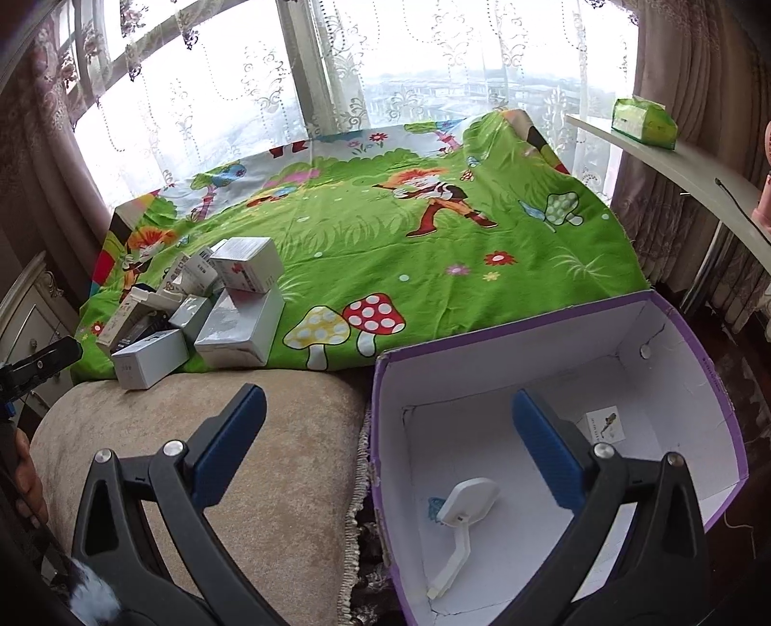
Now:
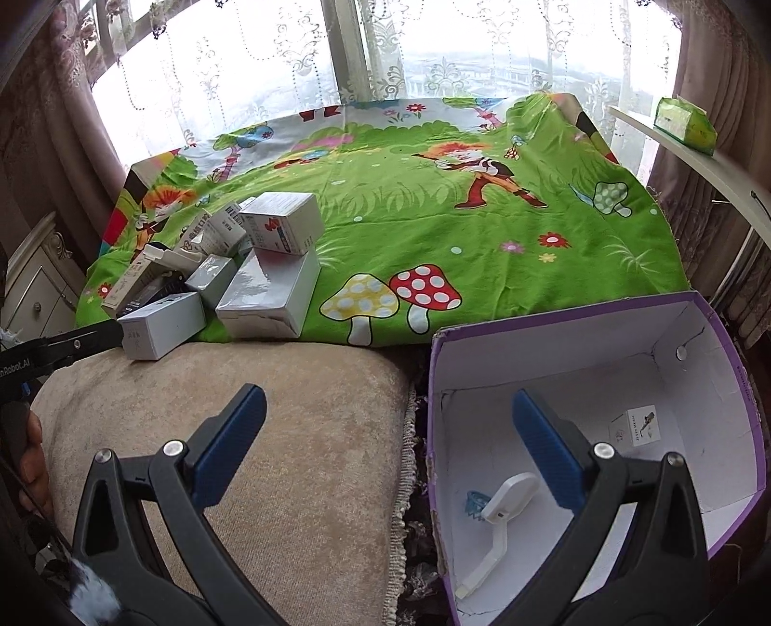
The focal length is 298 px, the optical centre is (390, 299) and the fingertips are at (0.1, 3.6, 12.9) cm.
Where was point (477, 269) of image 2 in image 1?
[421, 294]
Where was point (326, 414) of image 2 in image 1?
[282, 427]
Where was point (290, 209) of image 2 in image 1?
[250, 254]
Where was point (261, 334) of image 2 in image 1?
[233, 364]
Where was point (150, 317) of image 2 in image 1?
[139, 352]
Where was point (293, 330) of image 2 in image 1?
[259, 359]
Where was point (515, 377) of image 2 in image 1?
[472, 390]
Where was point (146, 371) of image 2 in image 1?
[138, 398]
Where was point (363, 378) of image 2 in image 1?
[317, 397]
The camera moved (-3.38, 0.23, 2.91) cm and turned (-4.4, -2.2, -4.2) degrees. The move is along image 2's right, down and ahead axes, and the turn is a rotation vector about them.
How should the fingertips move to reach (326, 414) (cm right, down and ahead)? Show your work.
Match in image 1: (282, 427)
Lens distortion: too large to triangulate
Estimated depth ~ 14.8 cm
Right of the camera ~ -3.4 cm
Down from the camera ~ 6.2 cm
Offset = (right, down, depth) - fingertips = (-3.4, 6.2, 14.8) - (0.1, 3.6, 12.9) = (-3.5, 2.6, 1.9) cm
Between the fingers? no
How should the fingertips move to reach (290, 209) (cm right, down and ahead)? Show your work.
Match in image 1: (250, 254)
Lens distortion: too large to triangulate
Estimated depth ~ 21.9 cm
Right of the camera ~ -8.0 cm
Down from the camera ~ -7.1 cm
Offset = (right, down, depth) - fingertips = (-8.0, -7.1, 21.9) - (0.1, 3.6, 12.9) = (-8.1, -10.7, 9.0) cm
Between the fingers? no
